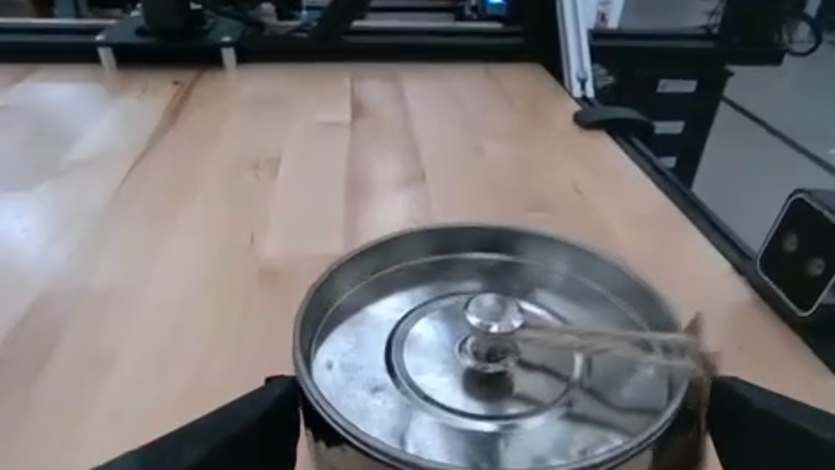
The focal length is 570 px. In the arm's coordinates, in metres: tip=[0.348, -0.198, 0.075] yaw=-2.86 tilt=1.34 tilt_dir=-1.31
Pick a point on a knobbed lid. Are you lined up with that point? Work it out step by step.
Knobbed lid: at (491, 324)
Going straight down, the gripper lands at: (513, 407)
Error right in the picture ≈ -0.005 m
Error up in the picture ≈ 0.003 m
Picture right, in the arm's axes = (cos(yaw), sin(yaw)) = (cos(-2.86), sin(-2.86)) = (-0.961, -0.278)
Picture up, in the arm's axes = (-sin(yaw), cos(yaw)) = (0.278, -0.961)
Move = error right * picture right + error up * picture up = -0.005 * (-0.961, -0.278) + 0.003 * (0.278, -0.961) = (0.006, -0.001) m
New position = tip + move = (0.348, -0.198) + (0.006, -0.001) = (0.354, -0.199) m
Distance to move = sqrt(0.006^2 + (-0.001)^2) = 0.006 m
Lined up (within 0.02 m)? 0.006 < 0.02, so yes
